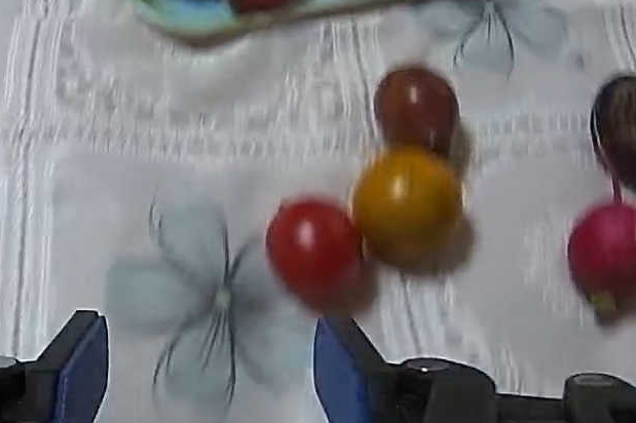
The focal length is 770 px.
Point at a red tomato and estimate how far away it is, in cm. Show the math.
Pixel: (314, 248)
Edges: (284, 203), (347, 297)
Size in the image = √((347 - 284)² + (297 - 203)²) = 113 px
Actual size ≈ 3.8 cm
Depth = focal length · actual size / size in the image = 770 · 3.8 / 113 = 25.9 cm
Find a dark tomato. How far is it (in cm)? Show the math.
Pixel: (415, 108)
Edges: (374, 96), (459, 117)
Size in the image = √((459 - 374)² + (117 - 96)²) = 88 px
Actual size ≈ 3.3 cm
Depth = focal length · actual size / size in the image = 770 · 3.3 / 88 = 28.9 cm
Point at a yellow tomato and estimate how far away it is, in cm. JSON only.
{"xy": [406, 201], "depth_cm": 25.0}
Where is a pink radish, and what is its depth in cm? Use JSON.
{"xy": [614, 248], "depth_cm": 23.7}
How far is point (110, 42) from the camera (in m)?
0.310
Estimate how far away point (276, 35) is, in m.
0.321
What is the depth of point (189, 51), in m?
0.315
